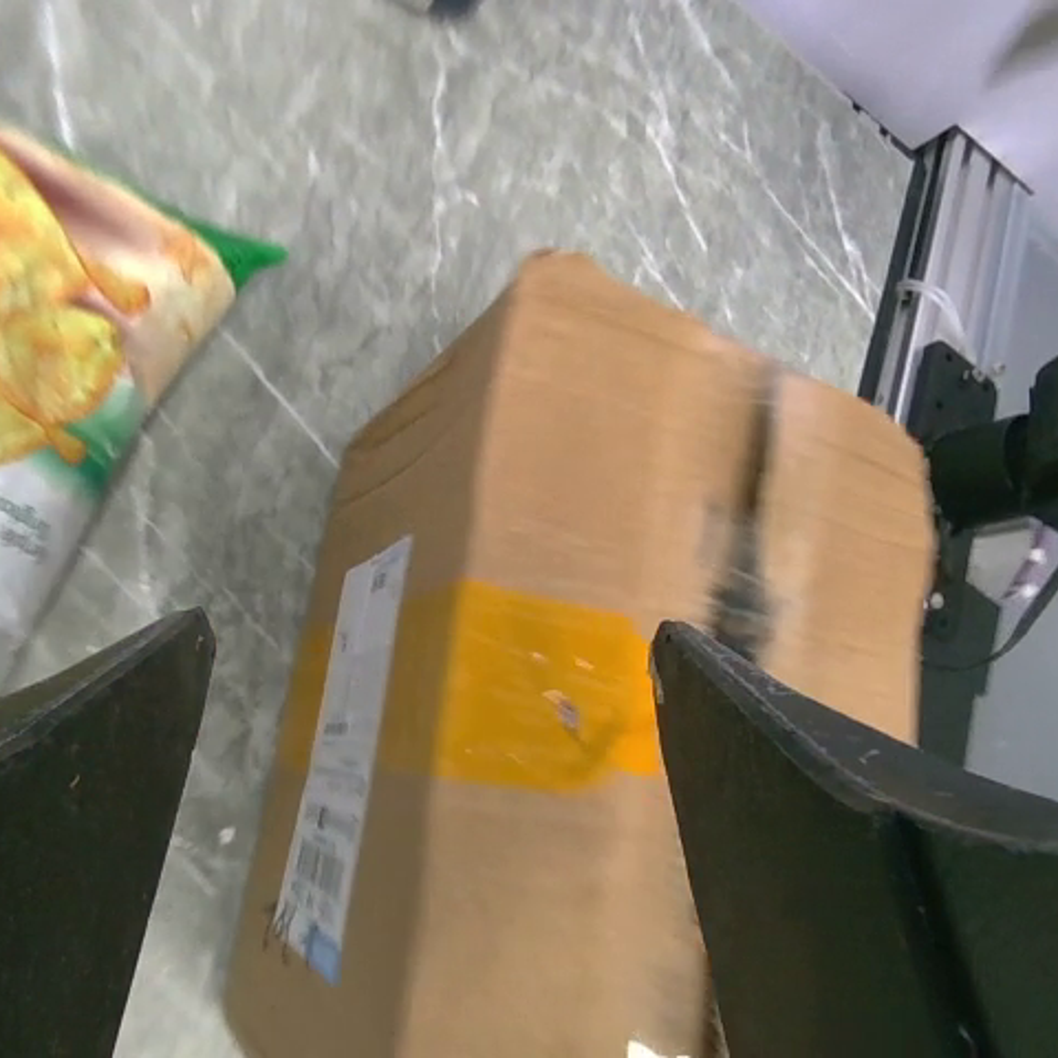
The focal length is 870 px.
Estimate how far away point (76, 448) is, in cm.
28.6
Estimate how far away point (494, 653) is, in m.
0.212
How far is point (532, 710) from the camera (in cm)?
21.3
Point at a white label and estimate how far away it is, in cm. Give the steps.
Location: (316, 893)
Opposite edges: (305, 957), (372, 559)
Span in pixels = √((372 − 305)² + (957 − 559)²) = 404 px
Actual span ≈ 12.5 cm
Depth = focal length × actual span ÷ span in pixels = 870 × 12.5 ÷ 404 = 26.9 cm
